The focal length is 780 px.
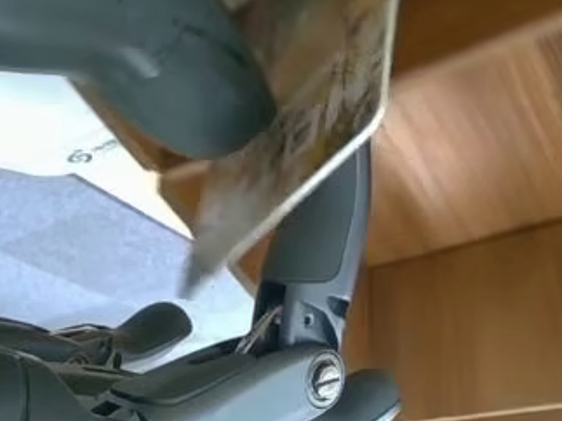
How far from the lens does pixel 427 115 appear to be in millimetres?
214

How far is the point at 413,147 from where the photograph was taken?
223 mm

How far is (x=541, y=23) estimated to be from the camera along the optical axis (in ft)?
0.445

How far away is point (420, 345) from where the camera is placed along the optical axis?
0.238 m

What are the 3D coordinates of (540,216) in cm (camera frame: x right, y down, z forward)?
(7.6, 0.2, 22.9)

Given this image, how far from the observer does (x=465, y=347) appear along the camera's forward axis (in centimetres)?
23.0

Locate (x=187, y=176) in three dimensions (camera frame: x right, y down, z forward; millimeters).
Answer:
(-22, -8, 184)

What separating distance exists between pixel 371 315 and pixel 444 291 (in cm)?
2.5

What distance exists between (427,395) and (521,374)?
0.094 feet

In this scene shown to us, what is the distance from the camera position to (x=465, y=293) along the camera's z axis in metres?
0.236

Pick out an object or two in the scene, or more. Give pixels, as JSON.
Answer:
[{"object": "pale patterned card", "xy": [322, 84]}]

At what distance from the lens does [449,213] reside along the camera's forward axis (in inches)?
9.31

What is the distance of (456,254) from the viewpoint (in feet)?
0.799
